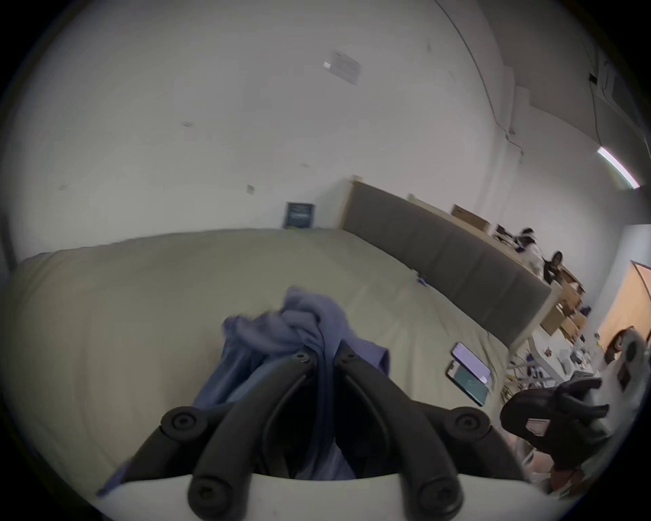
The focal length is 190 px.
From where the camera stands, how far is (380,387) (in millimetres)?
65

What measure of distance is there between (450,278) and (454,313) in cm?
14.2

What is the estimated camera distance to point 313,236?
2.731 ft

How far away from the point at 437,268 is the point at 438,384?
46.2cm

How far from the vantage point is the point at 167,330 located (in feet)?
0.924

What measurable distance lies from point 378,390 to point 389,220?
2.735ft

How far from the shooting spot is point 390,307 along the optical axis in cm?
53.3

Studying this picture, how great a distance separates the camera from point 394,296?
1.898 ft

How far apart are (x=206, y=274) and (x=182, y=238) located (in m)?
0.258

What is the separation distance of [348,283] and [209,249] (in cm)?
46.5

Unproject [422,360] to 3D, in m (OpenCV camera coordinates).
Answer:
(0.239, 0.243, 0.395)

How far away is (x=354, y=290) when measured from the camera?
566 mm

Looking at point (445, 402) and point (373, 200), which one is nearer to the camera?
point (445, 402)

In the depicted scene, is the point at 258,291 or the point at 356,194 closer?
the point at 258,291

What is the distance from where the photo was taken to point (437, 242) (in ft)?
2.202

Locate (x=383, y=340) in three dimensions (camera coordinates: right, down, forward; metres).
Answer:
(0.140, 0.190, 0.427)

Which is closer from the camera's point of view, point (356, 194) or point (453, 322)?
point (453, 322)

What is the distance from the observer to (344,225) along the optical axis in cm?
101.3

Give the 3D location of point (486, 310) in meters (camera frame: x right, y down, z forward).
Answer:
(0.599, 0.184, 0.538)

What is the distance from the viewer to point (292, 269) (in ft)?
1.913

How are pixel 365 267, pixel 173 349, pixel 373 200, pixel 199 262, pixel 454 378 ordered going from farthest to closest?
pixel 373 200
pixel 365 267
pixel 199 262
pixel 454 378
pixel 173 349

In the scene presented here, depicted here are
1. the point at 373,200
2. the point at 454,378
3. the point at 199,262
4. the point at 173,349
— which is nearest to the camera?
the point at 173,349

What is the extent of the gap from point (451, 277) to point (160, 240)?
1092mm
